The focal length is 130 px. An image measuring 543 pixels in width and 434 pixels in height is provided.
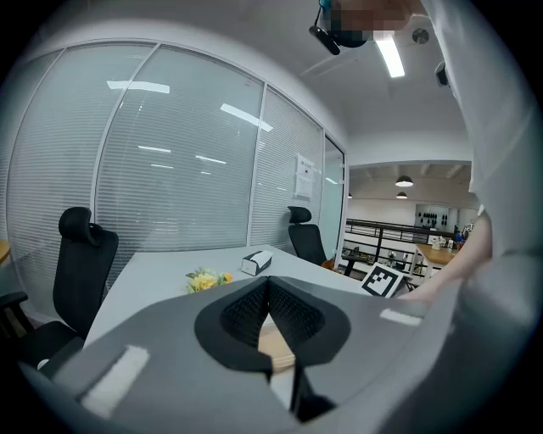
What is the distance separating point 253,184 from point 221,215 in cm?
36.2

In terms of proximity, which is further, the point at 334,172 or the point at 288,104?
the point at 334,172

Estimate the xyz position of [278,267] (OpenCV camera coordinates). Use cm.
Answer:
(5.4, 29.8, 69.3)

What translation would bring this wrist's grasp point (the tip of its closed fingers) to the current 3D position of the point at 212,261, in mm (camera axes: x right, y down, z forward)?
(-328, 210, 555)

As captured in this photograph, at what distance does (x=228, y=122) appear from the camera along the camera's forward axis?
2.772 ft

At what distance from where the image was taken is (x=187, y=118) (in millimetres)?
662

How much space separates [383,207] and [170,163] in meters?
6.290

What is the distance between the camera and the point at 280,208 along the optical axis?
49.37 inches

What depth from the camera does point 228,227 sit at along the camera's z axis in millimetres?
942

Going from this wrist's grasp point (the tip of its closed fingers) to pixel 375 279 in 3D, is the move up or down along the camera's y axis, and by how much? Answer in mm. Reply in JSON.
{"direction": "down", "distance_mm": 64}

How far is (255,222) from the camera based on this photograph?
3.574 ft

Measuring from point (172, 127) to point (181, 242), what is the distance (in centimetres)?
76.6

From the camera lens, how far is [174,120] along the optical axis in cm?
61.0

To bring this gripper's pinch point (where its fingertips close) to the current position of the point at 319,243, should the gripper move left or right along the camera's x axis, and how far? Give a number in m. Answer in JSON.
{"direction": "right", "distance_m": 0.538}

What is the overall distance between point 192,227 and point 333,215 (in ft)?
7.032

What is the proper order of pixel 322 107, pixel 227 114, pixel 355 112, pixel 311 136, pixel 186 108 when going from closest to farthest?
pixel 186 108 → pixel 227 114 → pixel 311 136 → pixel 322 107 → pixel 355 112

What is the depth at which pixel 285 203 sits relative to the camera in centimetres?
129.6

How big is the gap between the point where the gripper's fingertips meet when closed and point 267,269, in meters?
0.594

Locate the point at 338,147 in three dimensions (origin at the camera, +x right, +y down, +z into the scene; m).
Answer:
(1.346, -1.304, 2.124)

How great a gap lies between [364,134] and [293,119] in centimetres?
207.6

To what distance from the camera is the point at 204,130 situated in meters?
0.746

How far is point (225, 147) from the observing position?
86.1cm

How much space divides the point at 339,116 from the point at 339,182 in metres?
1.479

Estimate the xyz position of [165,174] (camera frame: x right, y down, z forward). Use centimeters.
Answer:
(-63.7, -25.3, 64.2)

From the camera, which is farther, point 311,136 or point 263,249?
point 311,136

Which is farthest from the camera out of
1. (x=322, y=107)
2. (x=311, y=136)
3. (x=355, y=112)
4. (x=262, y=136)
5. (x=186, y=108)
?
(x=355, y=112)

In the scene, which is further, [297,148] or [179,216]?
[297,148]
